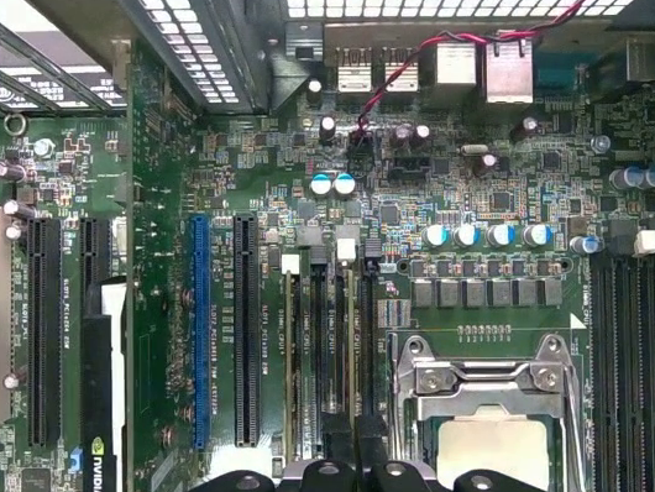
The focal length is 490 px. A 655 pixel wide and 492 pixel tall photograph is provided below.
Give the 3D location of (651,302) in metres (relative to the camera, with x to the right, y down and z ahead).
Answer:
(0.130, 0.022, 0.196)

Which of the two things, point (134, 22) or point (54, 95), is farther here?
point (54, 95)

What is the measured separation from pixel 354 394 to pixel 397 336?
29 millimetres

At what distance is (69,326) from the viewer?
0.20 meters

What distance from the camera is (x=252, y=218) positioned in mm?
193

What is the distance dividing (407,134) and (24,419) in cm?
19.2

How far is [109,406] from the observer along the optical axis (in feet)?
0.42

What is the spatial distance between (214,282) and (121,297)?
0.07 metres

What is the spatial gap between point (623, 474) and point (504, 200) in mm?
119

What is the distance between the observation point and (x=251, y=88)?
0.17 meters

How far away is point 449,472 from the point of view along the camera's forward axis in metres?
0.19

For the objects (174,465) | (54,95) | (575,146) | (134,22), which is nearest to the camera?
(134,22)

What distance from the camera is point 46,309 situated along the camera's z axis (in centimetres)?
19.3

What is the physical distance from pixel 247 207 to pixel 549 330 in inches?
5.22

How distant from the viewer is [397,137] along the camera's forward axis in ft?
0.62

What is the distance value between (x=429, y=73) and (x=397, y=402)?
5.02 inches

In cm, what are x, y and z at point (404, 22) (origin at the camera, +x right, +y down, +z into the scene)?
(2.6, -7.7, 16.8)

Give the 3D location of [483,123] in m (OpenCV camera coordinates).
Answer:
(0.063, -0.050, 0.199)

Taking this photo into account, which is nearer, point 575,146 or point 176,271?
point 176,271

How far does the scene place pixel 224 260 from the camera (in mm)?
199

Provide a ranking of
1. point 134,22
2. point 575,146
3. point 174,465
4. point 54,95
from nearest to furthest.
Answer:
point 134,22 → point 174,465 → point 54,95 → point 575,146

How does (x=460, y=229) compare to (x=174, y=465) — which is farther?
(x=460, y=229)

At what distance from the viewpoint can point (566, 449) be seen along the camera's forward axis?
0.637ft
